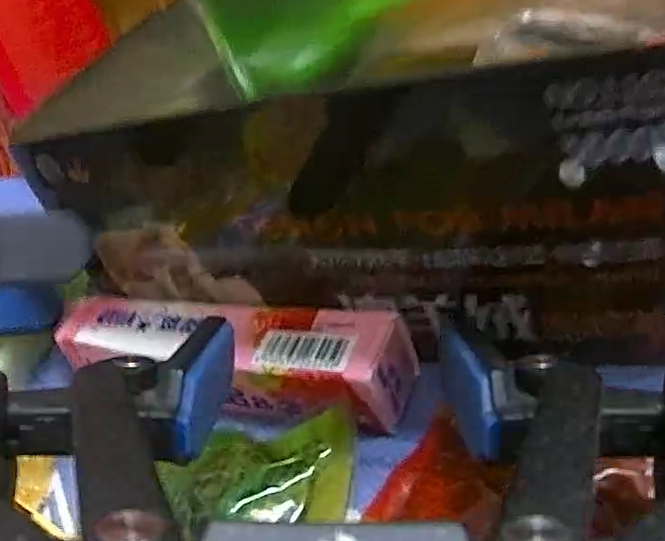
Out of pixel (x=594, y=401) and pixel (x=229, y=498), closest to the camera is pixel (x=594, y=401).
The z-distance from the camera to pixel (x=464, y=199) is 0.135 m.
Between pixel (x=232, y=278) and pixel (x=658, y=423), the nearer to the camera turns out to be pixel (x=658, y=423).
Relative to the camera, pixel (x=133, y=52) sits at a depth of 0.232 m.
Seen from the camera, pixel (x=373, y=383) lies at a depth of 0.155 m.
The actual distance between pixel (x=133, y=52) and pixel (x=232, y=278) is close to 0.104 m.
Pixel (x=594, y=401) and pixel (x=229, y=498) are 0.097 m apart.
